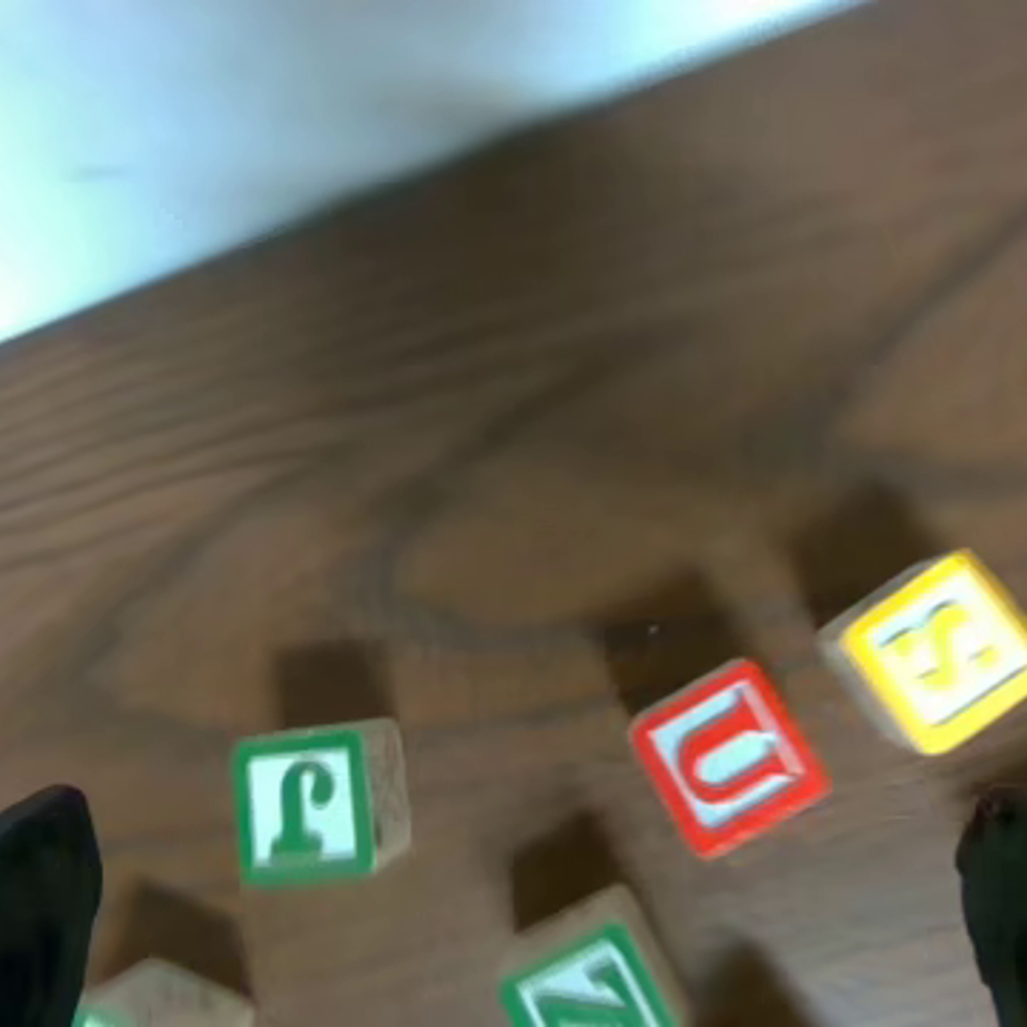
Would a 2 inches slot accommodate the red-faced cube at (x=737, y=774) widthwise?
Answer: yes
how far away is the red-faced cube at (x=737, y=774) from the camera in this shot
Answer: Depth: 0.185 metres.
